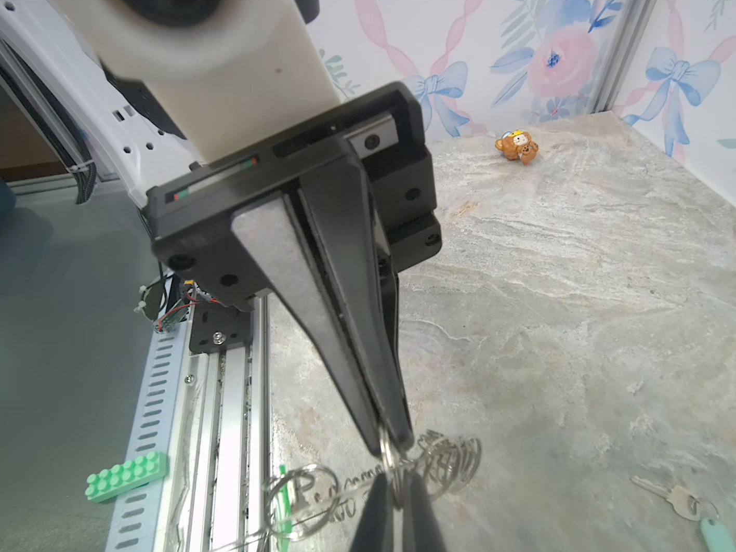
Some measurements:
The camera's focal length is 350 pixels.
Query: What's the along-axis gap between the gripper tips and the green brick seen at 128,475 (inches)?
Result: 5.8
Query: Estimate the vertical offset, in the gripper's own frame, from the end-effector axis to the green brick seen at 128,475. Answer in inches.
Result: down: 7.5
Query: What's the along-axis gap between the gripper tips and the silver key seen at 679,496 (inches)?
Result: 5.5
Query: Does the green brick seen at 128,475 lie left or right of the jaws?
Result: left
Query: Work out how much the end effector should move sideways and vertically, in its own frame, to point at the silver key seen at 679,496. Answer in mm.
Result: right: 244, down: 201
